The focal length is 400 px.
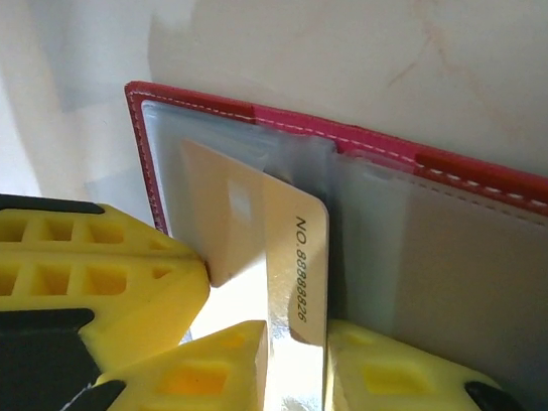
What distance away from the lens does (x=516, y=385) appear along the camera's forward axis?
67 mm

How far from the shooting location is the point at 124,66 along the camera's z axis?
0.134m

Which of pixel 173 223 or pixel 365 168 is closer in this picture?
pixel 365 168

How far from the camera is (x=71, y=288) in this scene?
9.7 cm

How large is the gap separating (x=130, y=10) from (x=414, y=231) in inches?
4.10

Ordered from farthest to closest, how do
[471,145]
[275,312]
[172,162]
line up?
[172,162]
[275,312]
[471,145]

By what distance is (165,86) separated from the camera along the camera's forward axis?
11.7 centimetres

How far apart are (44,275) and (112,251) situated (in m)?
0.017

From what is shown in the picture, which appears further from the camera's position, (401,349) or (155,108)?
(155,108)

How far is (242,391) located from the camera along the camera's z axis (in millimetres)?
62

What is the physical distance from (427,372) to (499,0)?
0.190ft

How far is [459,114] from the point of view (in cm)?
5.9

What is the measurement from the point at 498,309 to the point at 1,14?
0.268m

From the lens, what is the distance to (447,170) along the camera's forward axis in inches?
2.46

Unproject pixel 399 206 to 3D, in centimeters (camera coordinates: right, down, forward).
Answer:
(2.3, 0.0, 7.1)

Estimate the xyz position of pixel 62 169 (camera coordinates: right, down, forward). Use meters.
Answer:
(-0.131, -0.022, 0.249)

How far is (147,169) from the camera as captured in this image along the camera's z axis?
0.435 feet

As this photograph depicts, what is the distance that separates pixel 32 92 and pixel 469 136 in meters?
0.247

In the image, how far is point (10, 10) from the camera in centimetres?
20.2

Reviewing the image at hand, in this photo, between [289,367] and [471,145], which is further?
[289,367]

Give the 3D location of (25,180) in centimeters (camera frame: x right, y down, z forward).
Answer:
(-22.1, -2.2, 35.9)

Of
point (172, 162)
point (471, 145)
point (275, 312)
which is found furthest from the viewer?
point (172, 162)

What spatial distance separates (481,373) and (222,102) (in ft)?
0.263
